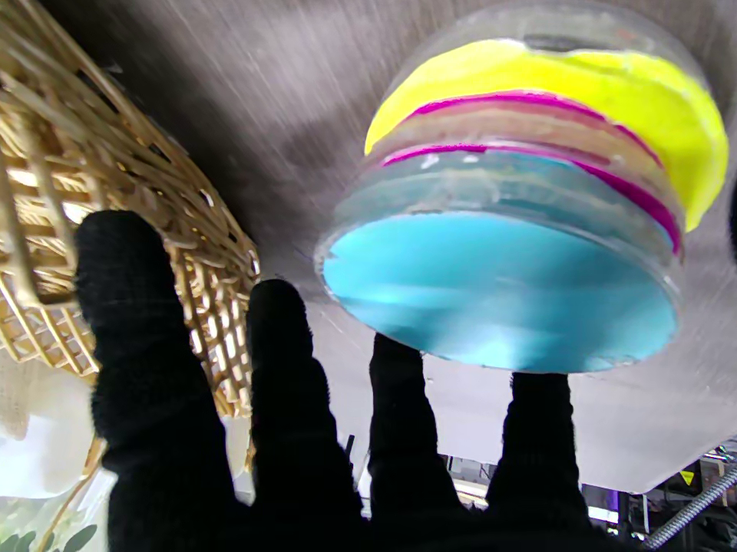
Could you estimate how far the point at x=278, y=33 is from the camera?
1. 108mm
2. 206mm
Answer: 1.
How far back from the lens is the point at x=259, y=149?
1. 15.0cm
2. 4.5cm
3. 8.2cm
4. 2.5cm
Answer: 1.
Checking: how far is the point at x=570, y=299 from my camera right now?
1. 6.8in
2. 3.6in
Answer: 2.
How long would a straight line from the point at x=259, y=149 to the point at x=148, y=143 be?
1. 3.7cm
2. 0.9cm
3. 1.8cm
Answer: 1.
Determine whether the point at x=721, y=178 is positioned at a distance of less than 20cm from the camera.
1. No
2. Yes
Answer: 2.
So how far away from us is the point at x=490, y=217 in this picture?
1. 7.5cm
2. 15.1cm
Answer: 1.
